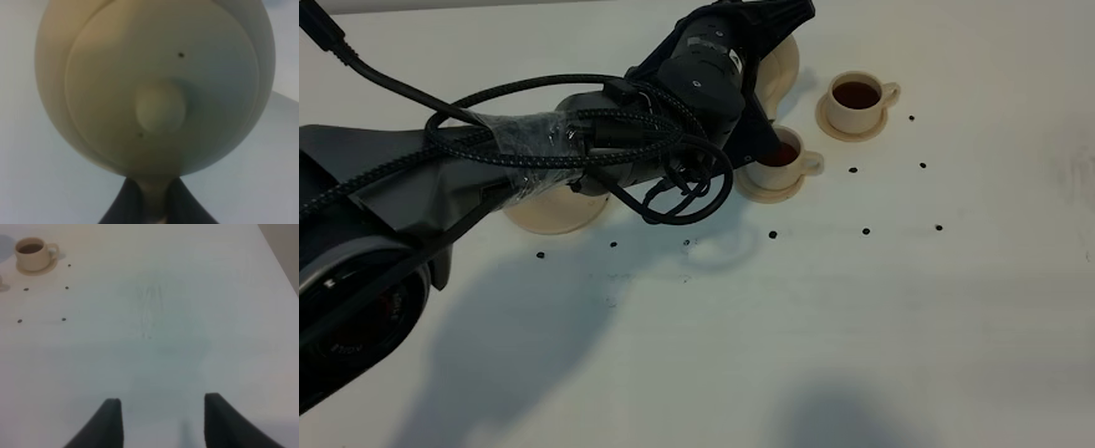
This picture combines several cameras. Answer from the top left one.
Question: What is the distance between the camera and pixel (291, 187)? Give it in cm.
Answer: About 35.2 cm.

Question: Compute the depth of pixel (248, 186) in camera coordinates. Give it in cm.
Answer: About 34.9 cm.

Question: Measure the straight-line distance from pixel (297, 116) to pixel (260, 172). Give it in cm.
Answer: About 8.0 cm.

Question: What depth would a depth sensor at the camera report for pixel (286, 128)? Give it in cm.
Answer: About 33.5 cm.

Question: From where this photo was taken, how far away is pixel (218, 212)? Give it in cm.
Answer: About 35.4 cm.

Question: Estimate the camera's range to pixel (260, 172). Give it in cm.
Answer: About 34.7 cm.

